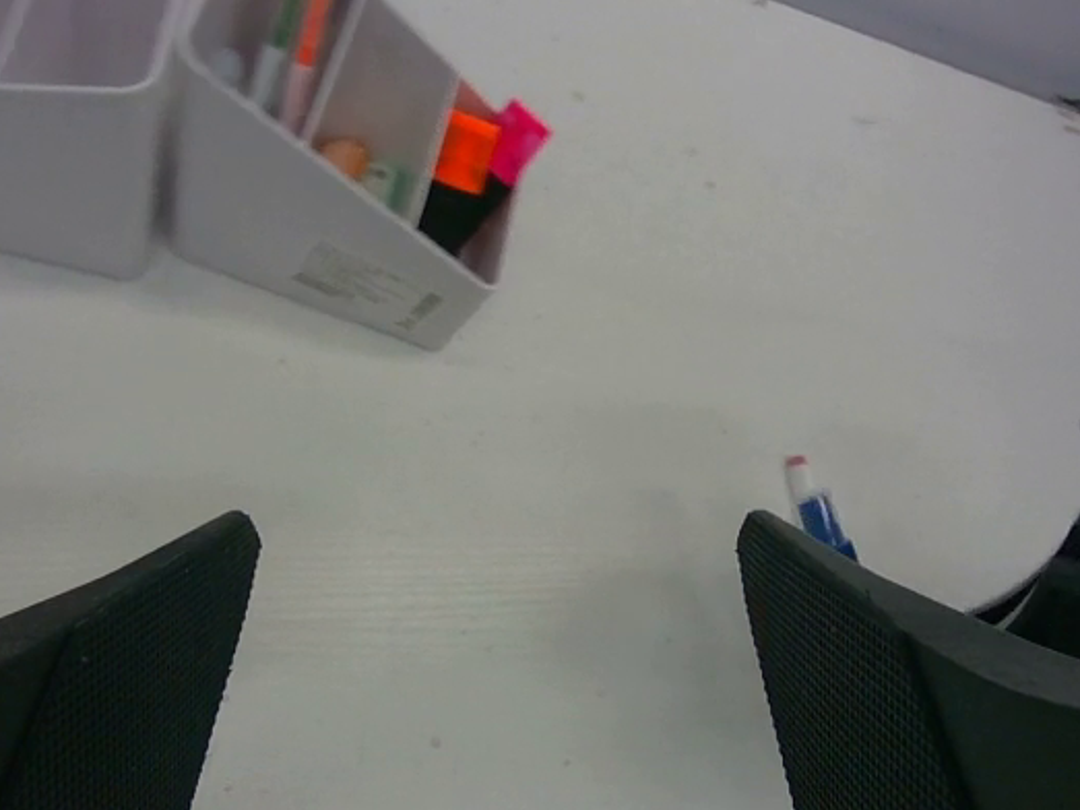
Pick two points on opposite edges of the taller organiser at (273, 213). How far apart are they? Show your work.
Physical span ≈ 13.8 cm
Opposite edges: (287, 296), (396, 11)
Span in pixels = √((396 − 287)² + (296 − 11)²) = 305 px
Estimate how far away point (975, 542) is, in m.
0.545
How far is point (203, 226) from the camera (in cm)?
35.1
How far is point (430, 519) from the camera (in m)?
0.389
